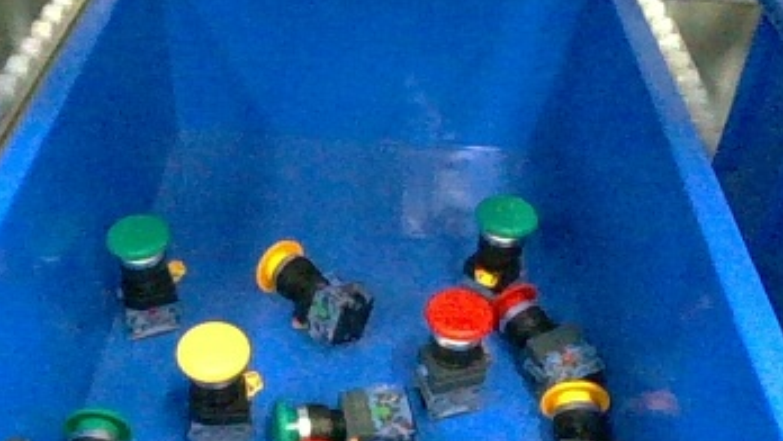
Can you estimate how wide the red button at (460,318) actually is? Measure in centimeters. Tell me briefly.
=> The width of the red button at (460,318) is 3.9 centimeters.
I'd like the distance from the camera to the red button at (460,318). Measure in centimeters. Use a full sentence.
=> Along the camera's viewing axis, the red button at (460,318) is 51.6 centimeters out.
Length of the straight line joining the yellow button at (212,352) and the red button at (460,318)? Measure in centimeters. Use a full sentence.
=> A straight line from the yellow button at (212,352) to the red button at (460,318) would be 14.2 centimeters long.
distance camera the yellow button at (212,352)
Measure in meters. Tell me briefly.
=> The yellow button at (212,352) sits 0.488 meters from the camera.
